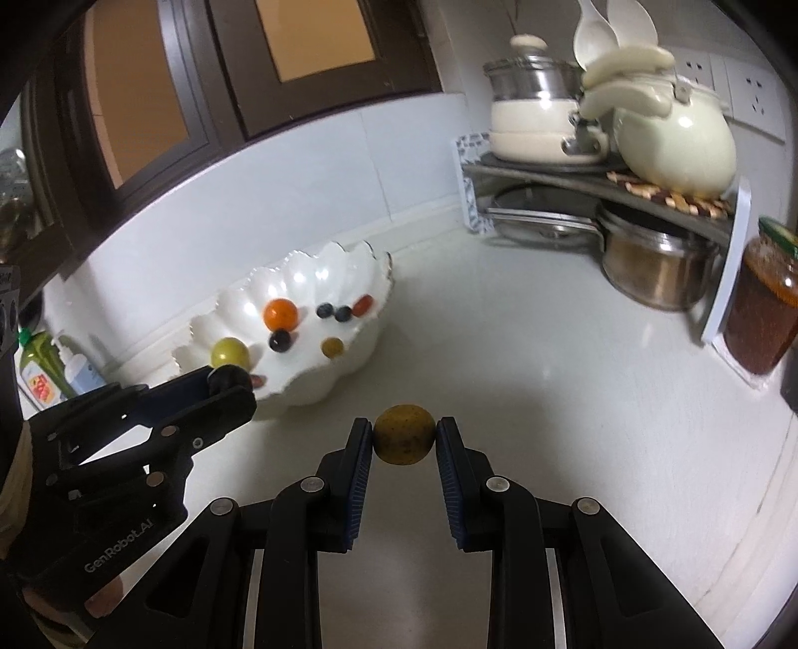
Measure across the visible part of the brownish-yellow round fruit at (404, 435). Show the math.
Real size ≈ 2.5 cm
Edges: (404, 404), (404, 465)
Apparent size = 465 - 404 = 61 px
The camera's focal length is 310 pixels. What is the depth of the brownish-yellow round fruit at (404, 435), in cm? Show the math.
Distance from the camera = focal length × real size / apparent size = 310 × 2.5 / 61 = 12.7 cm
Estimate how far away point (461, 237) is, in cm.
49.3
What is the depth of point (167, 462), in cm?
7.9
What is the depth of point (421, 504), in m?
0.191
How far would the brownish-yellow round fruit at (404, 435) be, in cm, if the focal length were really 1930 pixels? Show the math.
Distance from the camera = focal length × real size / apparent size = 1930 × 2.5 / 61 = 79.1 cm
